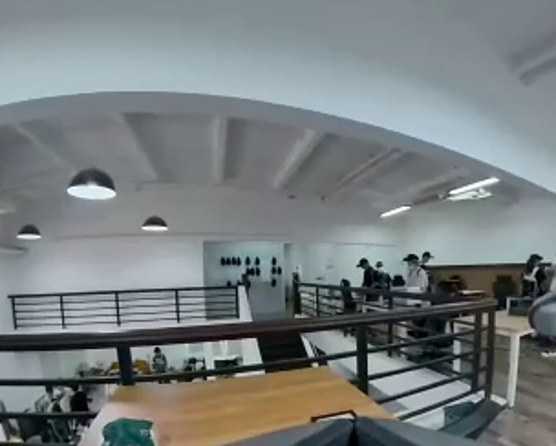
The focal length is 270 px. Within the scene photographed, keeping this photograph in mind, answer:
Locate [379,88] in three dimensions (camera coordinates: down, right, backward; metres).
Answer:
(-0.898, 0.605, -1.691)

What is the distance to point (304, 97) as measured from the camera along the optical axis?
5.050 ft

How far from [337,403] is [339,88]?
165.6cm

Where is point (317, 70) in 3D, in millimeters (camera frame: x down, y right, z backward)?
(-915, 194, -1612)

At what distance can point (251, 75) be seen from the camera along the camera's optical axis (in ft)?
4.945

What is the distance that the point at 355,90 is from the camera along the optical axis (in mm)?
1639

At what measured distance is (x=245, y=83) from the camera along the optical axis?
1.488 metres

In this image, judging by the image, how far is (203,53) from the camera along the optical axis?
1.486 metres

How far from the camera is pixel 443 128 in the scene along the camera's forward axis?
1.766m

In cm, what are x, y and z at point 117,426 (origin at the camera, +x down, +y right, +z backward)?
(50.3, -46.8, -59.8)

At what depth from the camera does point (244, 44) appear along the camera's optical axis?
61.06 inches

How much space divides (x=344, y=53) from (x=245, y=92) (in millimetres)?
732

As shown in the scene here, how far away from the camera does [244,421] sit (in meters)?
0.753

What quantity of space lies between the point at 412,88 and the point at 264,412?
2.118 metres

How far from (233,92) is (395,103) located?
100.8cm

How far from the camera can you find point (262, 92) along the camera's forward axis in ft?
4.901
